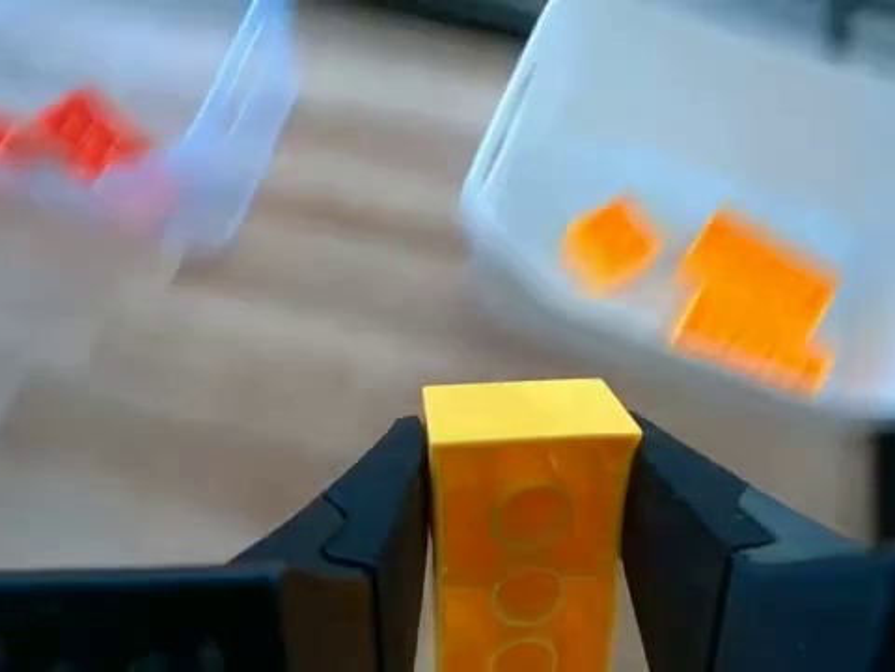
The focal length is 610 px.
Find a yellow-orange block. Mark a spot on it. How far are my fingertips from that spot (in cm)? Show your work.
Where the fingertips would meet: pixel (516, 439), depth ≈ 10.9 cm
Yellow-orange block: pixel (526, 503), depth ≈ 8.7 cm
Forward = object depth − fingertip depth = 8.7 − 10.9 = -2.2 cm
Right of the fingertips ≈ -0.1 cm
Down from the fingertips ≈ 0.5 cm
Total distance = √(forward² + right² + down²) = √((-2.2)² + (-0.1)² + 0.5²) = 2.3 cm
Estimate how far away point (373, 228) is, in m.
0.302
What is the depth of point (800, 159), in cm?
30.3
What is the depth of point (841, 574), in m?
0.046
